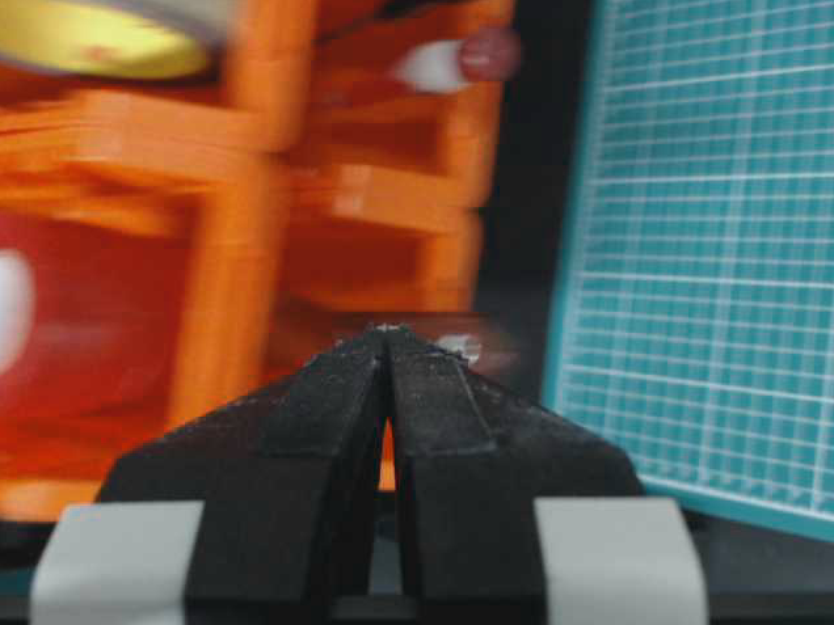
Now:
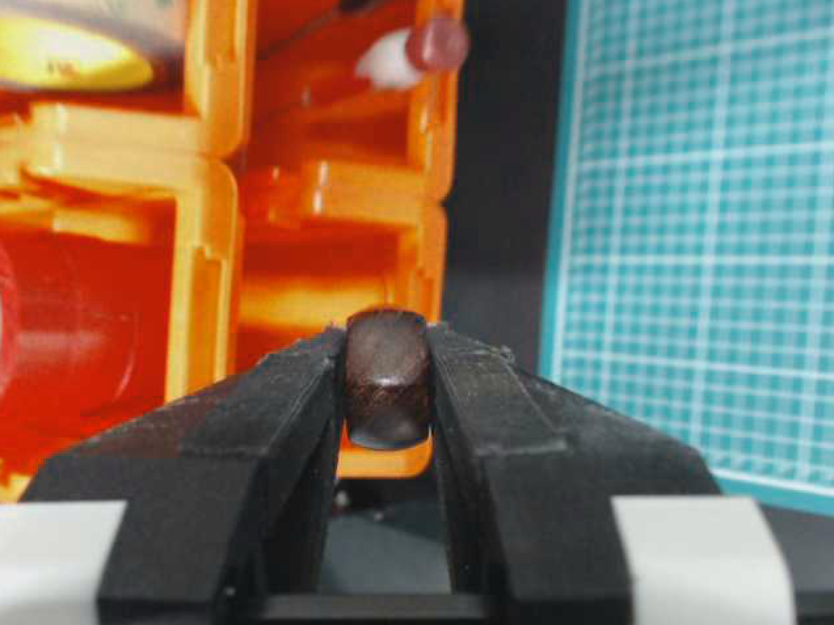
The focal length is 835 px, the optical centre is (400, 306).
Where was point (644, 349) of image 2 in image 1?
[654, 367]
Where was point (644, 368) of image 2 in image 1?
[654, 387]
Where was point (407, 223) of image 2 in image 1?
[438, 229]
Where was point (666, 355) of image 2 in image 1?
[677, 375]
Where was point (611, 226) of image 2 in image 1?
[627, 242]
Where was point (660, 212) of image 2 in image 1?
[678, 232]
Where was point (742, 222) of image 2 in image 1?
[763, 245]
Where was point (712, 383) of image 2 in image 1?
[725, 405]
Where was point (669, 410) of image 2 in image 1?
[678, 430]
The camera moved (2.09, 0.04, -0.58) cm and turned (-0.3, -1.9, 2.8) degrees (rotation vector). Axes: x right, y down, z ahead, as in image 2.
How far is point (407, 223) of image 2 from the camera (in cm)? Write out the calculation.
Match in image 1: (438, 229)
Lens distortion: small
Without the rotation = (438, 229) rotated by (0.3, 1.9, -2.8) degrees = (462, 222)
Disparity in x = 462 - 407 = 55 px
Pixels from centre = 462 - 400 = 62 px
Depth = (focal length * move right - pixels from centre * move ahead) / disparity = (835 * 2.09 - 62 * (-0.58)) / 55 = (1745.15 - (-35.96)) / 55 = 1781.11 / 55 = 32.4 cm
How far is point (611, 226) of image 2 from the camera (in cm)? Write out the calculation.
Match in image 1: (627, 242)
Lens distortion: small
Without the rotation = (627, 242) rotated by (0.3, 1.9, -2.8) degrees = (654, 225)
Disparity in x = 654 - 611 = 43 px
Pixels from centre = 654 - 400 = 254 px
Depth = (focal length * move right - pixels from centre * move ahead) / disparity = (835 * 2.09 - 254 * (-0.58)) / 43 = (1745.15 - (-147.32)) / 43 = 1892.47 / 43 = 44.0 cm
